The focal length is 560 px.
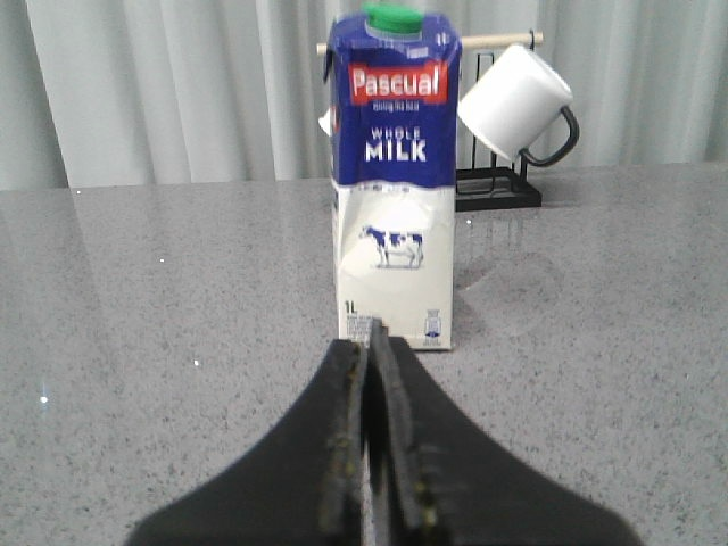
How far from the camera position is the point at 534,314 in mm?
406

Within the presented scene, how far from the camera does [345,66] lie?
0.999 feet

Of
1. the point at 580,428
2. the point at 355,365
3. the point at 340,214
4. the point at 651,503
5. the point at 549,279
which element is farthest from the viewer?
the point at 549,279

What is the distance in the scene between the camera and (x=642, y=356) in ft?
1.152

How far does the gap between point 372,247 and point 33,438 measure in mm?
216

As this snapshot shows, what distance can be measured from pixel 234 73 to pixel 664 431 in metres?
0.657

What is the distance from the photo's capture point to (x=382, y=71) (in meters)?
0.305

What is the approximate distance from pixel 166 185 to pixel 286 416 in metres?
0.751

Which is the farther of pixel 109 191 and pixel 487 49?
pixel 109 191

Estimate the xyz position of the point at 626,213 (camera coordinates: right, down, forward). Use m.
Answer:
(0.275, -0.036, 0.591)

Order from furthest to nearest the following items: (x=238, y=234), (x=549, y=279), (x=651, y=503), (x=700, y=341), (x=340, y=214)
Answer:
(x=238, y=234) > (x=549, y=279) > (x=700, y=341) > (x=340, y=214) > (x=651, y=503)

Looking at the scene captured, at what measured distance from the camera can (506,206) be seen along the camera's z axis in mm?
625

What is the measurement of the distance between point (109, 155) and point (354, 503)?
800 millimetres

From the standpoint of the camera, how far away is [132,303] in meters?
0.455

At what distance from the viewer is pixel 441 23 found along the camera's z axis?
0.318m

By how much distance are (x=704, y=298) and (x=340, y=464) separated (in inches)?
16.82

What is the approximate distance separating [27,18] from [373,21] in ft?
2.012

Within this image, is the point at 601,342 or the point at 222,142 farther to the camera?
the point at 222,142

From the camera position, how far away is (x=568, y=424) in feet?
0.974

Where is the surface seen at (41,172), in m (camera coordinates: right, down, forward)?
(-0.449, -0.105, 0.781)

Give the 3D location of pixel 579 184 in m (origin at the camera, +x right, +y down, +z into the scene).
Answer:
(0.265, -0.078, 0.693)

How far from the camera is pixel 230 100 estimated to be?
75.9 cm
